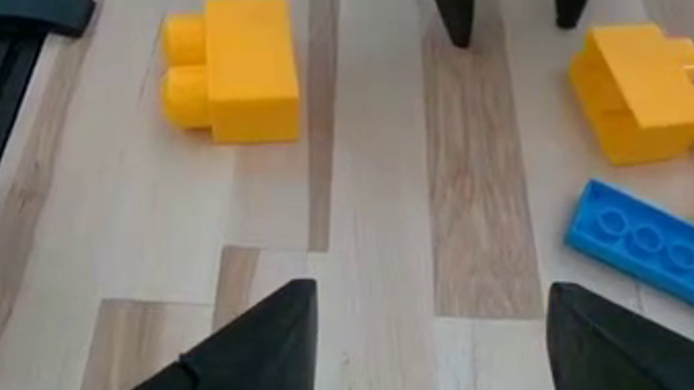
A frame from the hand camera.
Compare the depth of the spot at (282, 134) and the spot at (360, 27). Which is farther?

The spot at (360, 27)

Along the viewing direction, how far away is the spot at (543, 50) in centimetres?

35.7 centimeters

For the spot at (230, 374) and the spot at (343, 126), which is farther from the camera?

The spot at (343, 126)

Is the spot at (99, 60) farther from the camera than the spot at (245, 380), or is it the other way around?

The spot at (99, 60)

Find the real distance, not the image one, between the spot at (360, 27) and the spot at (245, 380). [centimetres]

30.3 centimeters

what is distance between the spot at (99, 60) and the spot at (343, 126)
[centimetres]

12.3 centimeters

